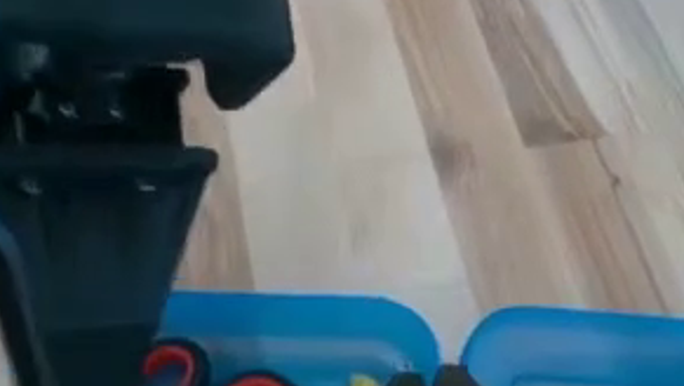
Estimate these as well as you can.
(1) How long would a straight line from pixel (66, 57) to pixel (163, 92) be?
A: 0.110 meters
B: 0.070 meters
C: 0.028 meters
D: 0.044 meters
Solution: D
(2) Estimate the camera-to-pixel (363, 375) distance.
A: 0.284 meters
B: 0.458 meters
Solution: A
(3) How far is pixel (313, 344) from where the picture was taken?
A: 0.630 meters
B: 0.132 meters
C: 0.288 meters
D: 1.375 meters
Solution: C
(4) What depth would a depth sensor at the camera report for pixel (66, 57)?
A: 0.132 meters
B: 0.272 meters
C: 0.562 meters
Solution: A
